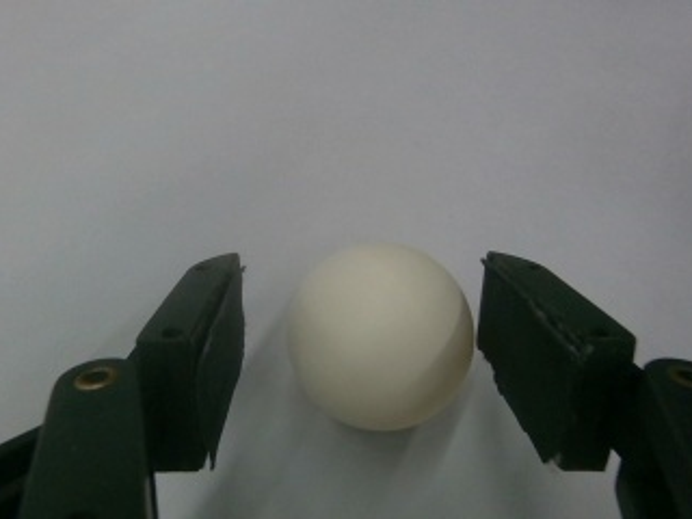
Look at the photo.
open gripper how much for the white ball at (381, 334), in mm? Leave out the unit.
35
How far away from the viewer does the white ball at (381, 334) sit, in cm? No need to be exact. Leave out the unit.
9
